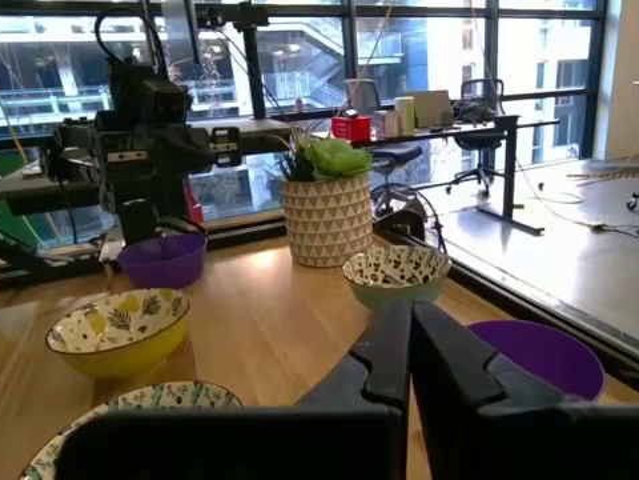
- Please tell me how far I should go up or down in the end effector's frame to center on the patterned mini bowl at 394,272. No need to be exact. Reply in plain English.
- The gripper's vertical error to the patterned mini bowl at 394,272, expressed in its own frame, is 17 centimeters down.
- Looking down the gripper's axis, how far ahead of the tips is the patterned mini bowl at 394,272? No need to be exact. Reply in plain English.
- Along where the gripper points, the separation between its tips and the patterned mini bowl at 394,272 is 39 centimeters.
